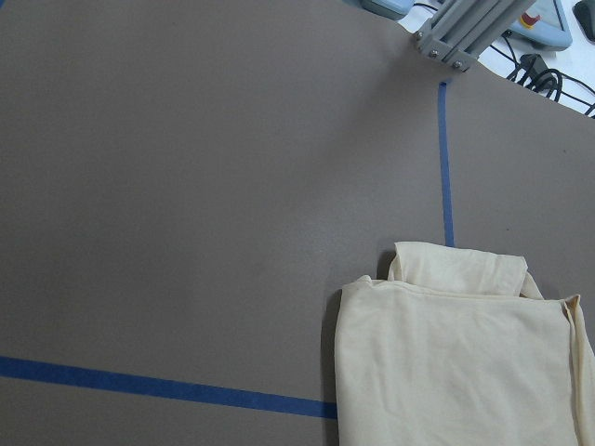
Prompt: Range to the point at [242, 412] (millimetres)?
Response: It's 267mm away.

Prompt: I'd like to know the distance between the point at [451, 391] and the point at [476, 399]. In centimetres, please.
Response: The distance is about 2.2cm.

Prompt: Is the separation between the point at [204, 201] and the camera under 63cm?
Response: Yes.

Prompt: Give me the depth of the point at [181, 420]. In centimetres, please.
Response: Maybe 25.2cm.

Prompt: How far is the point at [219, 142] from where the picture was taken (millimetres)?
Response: Depth: 334mm.

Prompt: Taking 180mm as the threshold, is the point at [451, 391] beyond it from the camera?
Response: Yes.

